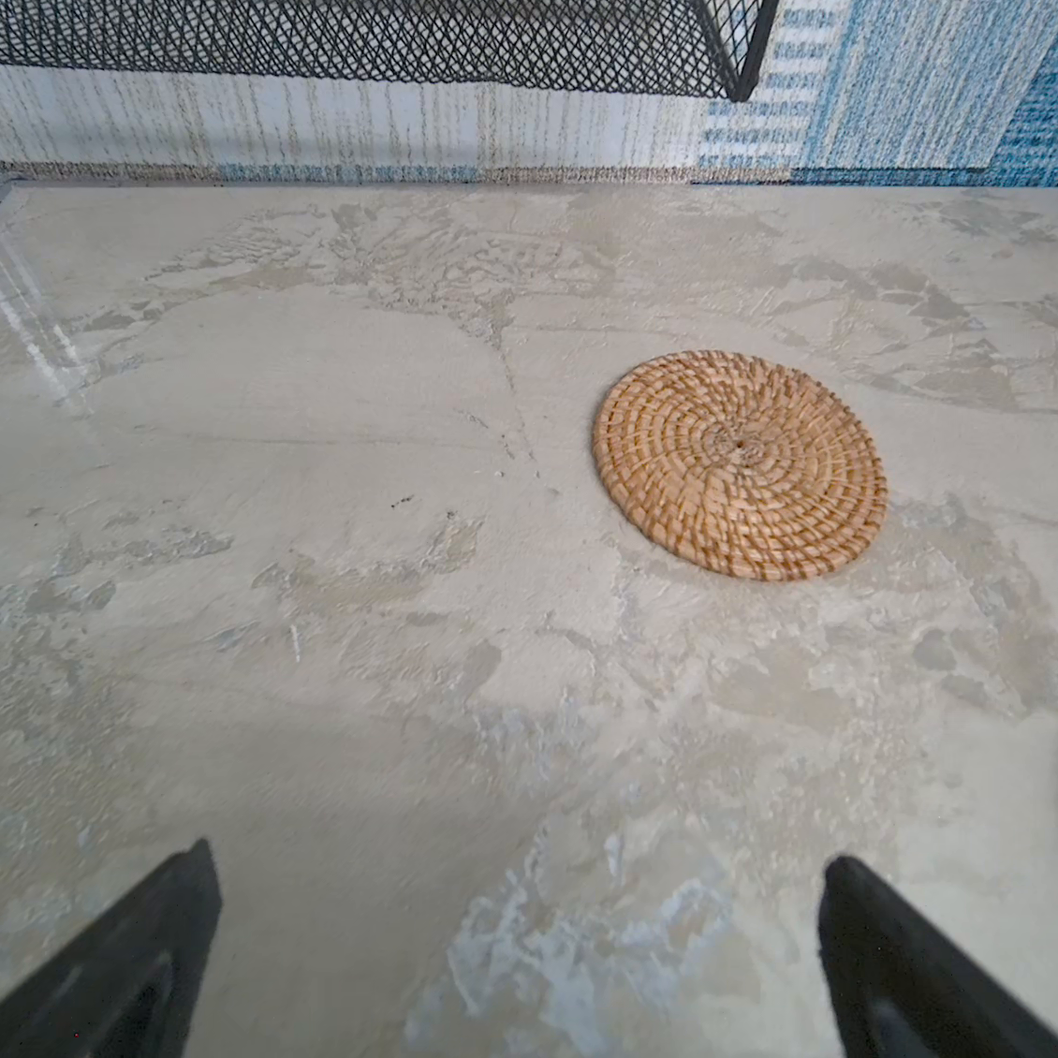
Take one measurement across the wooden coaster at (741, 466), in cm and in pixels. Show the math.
Actual size ≈ 10.8 cm
Opposite edges: (595, 420), (884, 511)
Apparent size = √((884 - 595)² + (511 - 420)²) = 303 px
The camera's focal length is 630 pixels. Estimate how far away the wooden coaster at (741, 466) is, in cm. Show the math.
Depth = focal length × actual size / apparent size = 630 × 10.8 / 303 = 22.5 cm
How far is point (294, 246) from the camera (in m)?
0.310
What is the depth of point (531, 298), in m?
0.292
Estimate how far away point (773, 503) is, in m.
0.222
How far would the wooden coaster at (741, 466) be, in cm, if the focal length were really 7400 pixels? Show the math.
Depth = focal length × actual size / apparent size = 7400 × 10.8 / 303 = 263.8 cm
